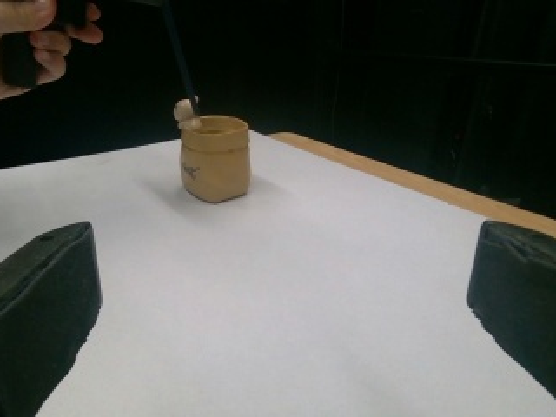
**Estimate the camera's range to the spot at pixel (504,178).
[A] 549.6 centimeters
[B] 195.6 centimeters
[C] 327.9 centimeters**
[B]

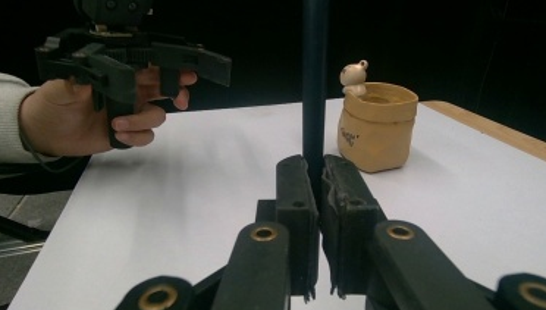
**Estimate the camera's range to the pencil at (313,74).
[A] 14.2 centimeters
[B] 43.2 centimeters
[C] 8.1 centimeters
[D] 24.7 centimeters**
[C]

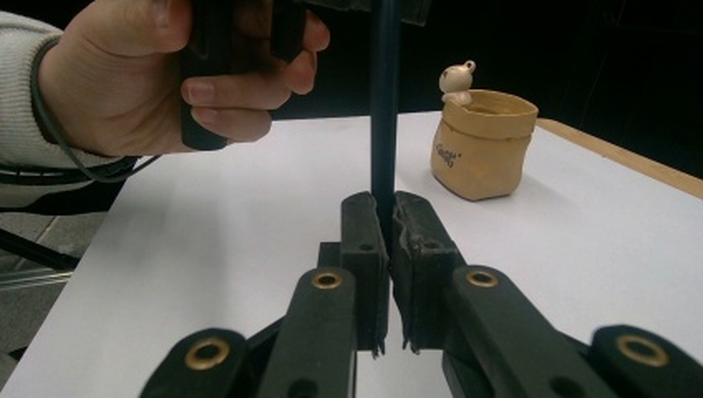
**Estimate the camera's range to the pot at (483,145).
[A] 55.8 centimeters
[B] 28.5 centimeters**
[B]

